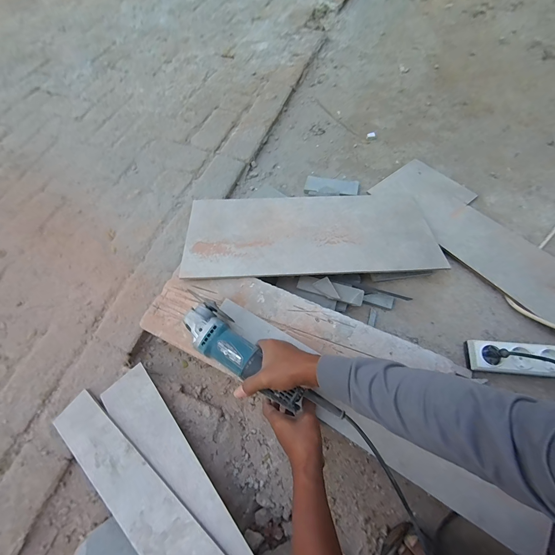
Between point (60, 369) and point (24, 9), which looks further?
point (24, 9)

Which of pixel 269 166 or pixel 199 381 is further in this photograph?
pixel 269 166

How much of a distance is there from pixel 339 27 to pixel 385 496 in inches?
70.69

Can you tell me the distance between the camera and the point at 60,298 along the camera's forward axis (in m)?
0.67

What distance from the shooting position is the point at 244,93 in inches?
40.60

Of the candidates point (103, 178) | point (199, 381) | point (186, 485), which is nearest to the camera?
point (186, 485)

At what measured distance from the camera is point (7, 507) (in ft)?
1.64

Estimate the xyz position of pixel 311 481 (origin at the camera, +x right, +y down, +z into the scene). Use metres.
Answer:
(0.045, 0.272, 0.371)

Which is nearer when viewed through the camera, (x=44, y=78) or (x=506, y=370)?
(x=506, y=370)

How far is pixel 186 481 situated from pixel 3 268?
718 mm

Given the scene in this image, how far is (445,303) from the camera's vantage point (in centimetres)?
64.7

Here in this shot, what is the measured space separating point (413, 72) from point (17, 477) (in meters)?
1.71

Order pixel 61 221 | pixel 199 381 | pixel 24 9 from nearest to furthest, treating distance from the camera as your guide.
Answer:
pixel 199 381
pixel 61 221
pixel 24 9

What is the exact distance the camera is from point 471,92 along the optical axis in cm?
98.7

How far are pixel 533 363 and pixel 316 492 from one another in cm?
47.3

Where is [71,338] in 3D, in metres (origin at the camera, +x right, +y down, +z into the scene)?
(-0.475, 0.140, 0.621)

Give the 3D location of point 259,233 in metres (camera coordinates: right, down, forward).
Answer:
(-0.047, -0.109, 0.672)

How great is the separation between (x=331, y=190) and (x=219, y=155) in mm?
380

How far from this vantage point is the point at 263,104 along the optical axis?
0.99 meters

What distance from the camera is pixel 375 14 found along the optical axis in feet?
4.62

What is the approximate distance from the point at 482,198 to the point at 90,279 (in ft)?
3.44

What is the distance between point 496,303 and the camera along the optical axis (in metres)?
0.63

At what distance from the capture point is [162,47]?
4.031 feet
